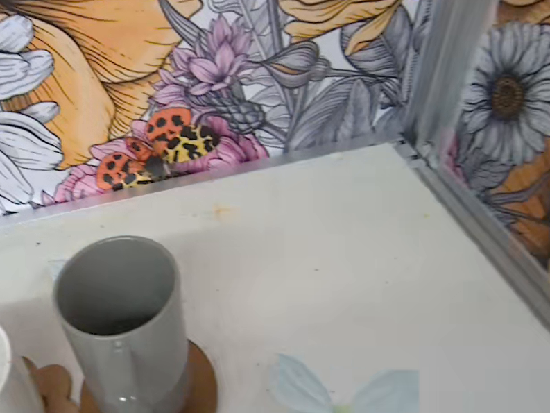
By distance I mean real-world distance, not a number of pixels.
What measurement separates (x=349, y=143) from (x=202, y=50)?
0.21m

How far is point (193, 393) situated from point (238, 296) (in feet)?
0.34

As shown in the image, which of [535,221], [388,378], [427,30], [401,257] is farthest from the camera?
[427,30]

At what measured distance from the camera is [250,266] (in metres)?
0.46

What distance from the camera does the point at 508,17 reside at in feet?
1.78

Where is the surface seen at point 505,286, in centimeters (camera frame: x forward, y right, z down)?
(45.6, 17.5, 6.5)

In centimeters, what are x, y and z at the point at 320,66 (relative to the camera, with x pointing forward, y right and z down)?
(57.5, 3.9, -13.8)

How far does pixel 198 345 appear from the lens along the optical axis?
0.39 metres

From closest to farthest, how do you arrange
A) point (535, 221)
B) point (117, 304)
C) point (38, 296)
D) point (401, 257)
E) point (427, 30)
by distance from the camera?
point (117, 304), point (38, 296), point (401, 257), point (535, 221), point (427, 30)

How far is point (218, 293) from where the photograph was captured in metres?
0.43

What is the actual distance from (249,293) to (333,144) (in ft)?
0.81

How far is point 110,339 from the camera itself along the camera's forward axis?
0.24 m

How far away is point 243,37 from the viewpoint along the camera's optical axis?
0.52 metres

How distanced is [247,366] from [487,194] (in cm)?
34.3

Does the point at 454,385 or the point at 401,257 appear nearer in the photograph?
the point at 454,385

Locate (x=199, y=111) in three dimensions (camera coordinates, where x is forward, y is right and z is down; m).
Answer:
(0.550, -0.088, -0.100)

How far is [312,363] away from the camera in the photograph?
1.265ft

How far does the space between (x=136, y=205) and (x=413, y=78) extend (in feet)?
1.10

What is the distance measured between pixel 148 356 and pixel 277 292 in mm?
188

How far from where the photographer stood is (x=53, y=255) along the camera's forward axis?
0.46 metres

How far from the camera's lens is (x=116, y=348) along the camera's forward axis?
0.806ft

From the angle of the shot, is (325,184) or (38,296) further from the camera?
(325,184)

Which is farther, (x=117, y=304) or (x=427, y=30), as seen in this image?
(x=427, y=30)
